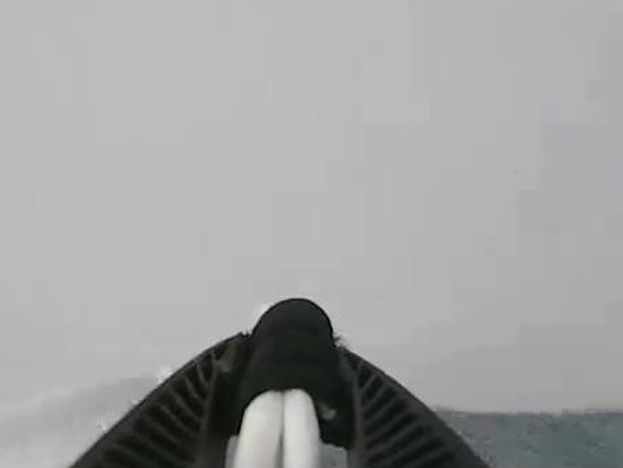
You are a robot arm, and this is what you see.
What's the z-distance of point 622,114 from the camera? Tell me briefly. 13.4 inches from the camera.
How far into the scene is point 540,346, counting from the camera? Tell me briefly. 16.5 inches.
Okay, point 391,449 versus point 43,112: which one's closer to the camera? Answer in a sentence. I'd say point 391,449.
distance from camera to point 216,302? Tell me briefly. Estimated at 17.9 inches.
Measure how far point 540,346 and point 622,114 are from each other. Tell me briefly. ~6.4 inches
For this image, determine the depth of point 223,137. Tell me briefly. Around 15.8 inches.
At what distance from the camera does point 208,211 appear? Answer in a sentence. It's about 16.7 inches away.
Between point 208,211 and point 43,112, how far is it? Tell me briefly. approx 4.9 inches
